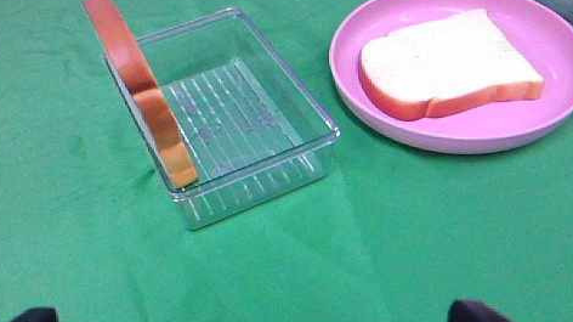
[request] how wide the bread slice at 454,63 is, in millimeters? Answer in JSON.
[reply] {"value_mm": 134}
[request] Based on this photo, what's the distance between the bread slice at 454,63 and the plate at 494,126, in millimeters? Answer in JSON.
[reply] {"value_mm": 65}
[request] please estimate depth for the tray at 257,135
In millimeters, please. Answer in JSON.
[reply] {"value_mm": 505}
[request] Estimate the distance from the camera to the bread slice at 454,63. In millimeters, please. Answer in JSON.
[reply] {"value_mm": 507}
[request] The plate is how far from the camera, in millimeters? Answer in JSON.
[reply] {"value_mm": 485}
